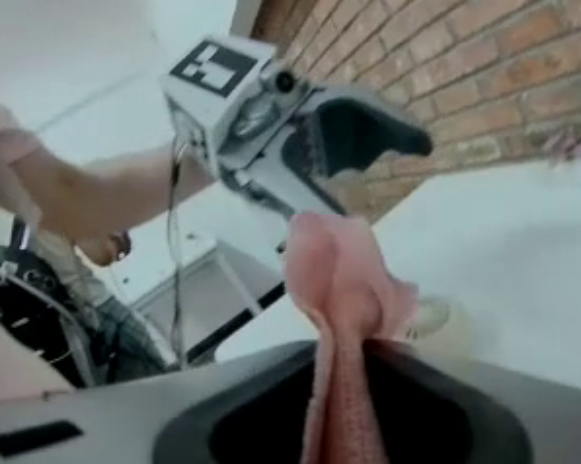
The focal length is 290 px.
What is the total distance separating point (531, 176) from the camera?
372 mm

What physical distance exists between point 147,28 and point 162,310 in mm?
2178

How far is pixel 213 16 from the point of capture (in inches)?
34.21

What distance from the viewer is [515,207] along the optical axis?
0.340 meters

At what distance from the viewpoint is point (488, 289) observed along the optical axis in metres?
0.266

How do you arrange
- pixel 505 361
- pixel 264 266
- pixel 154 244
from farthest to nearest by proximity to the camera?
pixel 264 266, pixel 154 244, pixel 505 361

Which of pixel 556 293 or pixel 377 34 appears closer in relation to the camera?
pixel 556 293

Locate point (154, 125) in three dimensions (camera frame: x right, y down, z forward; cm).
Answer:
(-108.0, -79.6, 216.6)

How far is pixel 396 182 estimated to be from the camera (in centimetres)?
79.2

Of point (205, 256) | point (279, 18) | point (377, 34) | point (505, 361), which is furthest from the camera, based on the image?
point (205, 256)

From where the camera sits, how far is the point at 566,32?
0.769 feet

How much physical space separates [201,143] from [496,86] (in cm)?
48.0

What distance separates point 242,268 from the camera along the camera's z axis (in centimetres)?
237.3

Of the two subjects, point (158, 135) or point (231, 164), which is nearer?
point (231, 164)

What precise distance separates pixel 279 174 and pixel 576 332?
258 mm

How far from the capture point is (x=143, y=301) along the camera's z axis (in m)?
1.815

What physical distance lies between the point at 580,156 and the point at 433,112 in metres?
0.340

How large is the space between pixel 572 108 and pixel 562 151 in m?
0.121

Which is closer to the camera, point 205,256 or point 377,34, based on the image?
point 377,34

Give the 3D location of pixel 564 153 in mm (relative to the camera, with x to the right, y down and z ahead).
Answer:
(335, -90, 258)

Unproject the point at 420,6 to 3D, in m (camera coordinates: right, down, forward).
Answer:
(0.225, -0.413, 0.409)

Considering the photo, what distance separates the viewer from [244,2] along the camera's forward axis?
71.4 centimetres

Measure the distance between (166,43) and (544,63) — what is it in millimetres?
2197
